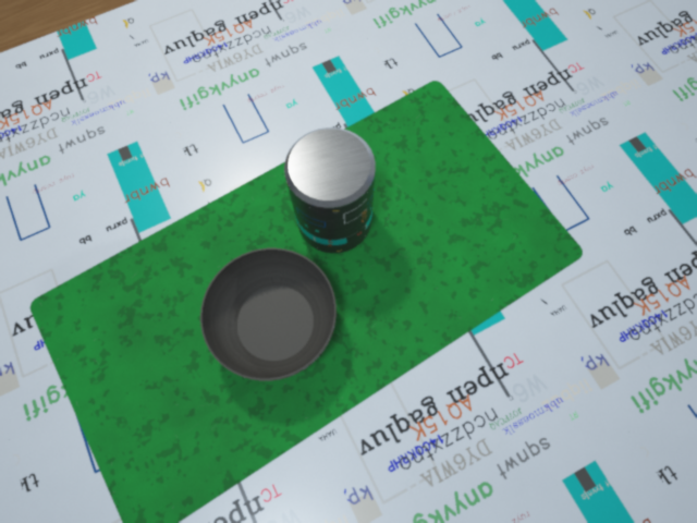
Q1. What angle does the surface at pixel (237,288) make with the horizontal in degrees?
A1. Approx. 52°

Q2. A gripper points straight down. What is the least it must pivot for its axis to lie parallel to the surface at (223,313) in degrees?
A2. Approx. 38°

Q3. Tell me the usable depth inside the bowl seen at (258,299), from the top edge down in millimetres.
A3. Approx. 41 mm

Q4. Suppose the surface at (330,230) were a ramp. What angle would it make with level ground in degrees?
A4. Approx. 90°

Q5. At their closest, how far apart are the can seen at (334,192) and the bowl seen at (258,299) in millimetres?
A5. Approx. 23 mm

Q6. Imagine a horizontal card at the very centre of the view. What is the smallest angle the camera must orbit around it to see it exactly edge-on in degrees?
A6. Approx. 70°

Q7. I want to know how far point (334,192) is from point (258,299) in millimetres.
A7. Approx. 141 mm

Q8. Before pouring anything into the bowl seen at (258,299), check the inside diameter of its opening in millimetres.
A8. Approx. 113 mm

